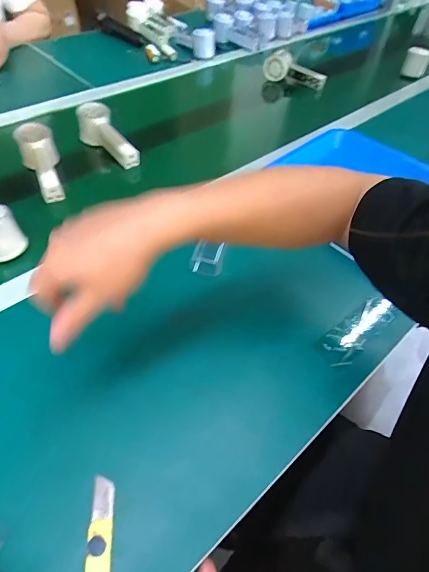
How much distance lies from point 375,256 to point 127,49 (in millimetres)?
1079

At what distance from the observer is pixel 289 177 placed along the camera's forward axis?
0.33m

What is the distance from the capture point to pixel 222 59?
1.04 meters

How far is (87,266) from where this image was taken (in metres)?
0.28

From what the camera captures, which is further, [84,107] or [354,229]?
[84,107]

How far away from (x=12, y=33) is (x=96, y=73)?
243 mm

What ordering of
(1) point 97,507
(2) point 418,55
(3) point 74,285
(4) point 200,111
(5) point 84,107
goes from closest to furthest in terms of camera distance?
(3) point 74,285, (1) point 97,507, (5) point 84,107, (2) point 418,55, (4) point 200,111

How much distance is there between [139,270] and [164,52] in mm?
1006

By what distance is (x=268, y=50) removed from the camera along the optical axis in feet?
3.70

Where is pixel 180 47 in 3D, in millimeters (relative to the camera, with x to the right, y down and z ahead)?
(-106, -749, 1150)

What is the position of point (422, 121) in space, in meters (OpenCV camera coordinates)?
(0.511, -0.404, 0.898)

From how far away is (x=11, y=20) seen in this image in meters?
1.05

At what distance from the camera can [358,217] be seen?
1.058 ft

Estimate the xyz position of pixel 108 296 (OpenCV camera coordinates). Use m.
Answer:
(-0.085, 0.009, 0.292)

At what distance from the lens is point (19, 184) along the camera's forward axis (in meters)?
0.65

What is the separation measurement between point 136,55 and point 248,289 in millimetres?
944

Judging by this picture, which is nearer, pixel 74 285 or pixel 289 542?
pixel 74 285

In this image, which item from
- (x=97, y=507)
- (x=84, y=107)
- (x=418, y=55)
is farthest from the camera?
(x=418, y=55)

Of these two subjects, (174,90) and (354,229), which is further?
(174,90)

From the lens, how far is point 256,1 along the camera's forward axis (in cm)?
125.0

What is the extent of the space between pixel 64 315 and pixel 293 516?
1.204 ft

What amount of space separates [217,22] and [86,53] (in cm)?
43.0

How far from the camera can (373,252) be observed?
13.29 inches
